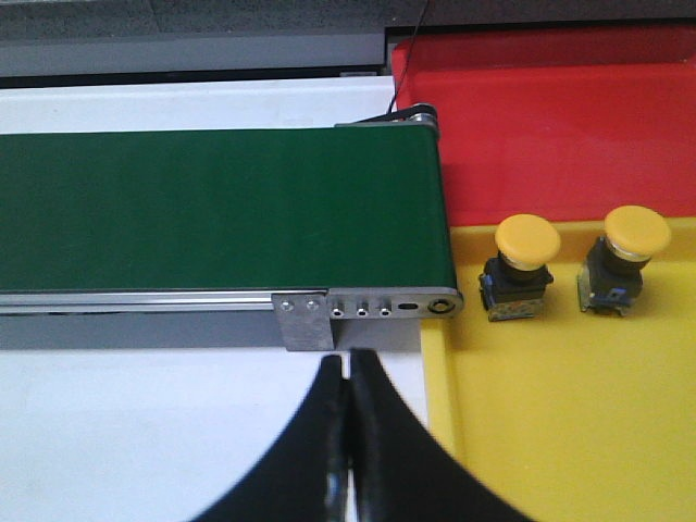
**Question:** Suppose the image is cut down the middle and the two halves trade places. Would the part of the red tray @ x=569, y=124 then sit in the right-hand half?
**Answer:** no

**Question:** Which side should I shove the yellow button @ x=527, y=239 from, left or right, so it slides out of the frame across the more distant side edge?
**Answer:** right

